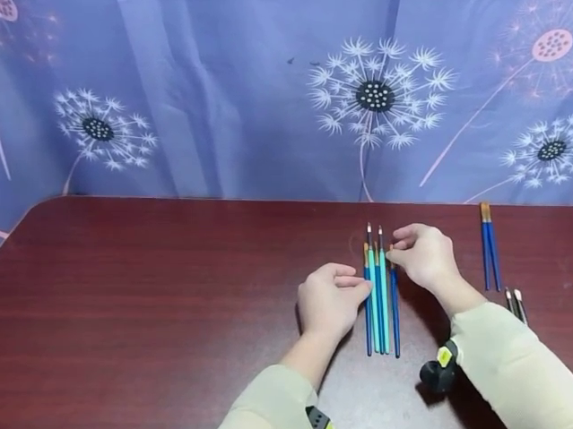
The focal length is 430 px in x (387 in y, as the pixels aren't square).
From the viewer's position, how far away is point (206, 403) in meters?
0.48

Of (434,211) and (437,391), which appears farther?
(434,211)

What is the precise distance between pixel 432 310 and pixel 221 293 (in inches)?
10.60

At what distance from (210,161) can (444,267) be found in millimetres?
357

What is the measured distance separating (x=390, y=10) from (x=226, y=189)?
38.0cm

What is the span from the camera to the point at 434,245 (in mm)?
499

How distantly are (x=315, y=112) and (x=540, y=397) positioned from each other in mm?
403

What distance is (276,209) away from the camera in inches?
26.75

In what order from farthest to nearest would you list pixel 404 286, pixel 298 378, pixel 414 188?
pixel 414 188 → pixel 404 286 → pixel 298 378

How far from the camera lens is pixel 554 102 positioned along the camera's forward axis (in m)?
0.49

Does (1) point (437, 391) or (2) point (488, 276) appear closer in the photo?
(1) point (437, 391)

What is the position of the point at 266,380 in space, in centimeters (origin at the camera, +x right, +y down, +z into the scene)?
(-1.6, 16.4, 40.6)

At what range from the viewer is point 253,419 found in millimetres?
377

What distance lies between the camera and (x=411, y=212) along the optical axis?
660 mm

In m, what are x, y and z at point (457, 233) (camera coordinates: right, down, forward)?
(0.254, 0.032, 0.617)

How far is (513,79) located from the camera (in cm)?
47.2

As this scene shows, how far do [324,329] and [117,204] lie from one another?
420 millimetres

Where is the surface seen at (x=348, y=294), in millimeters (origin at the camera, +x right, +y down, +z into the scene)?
(73, 103, 508)

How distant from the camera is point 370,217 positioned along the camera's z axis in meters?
0.64

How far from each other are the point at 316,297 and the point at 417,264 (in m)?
0.12

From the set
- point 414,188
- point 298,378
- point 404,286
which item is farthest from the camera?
point 414,188

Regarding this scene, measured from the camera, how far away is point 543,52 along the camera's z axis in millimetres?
438
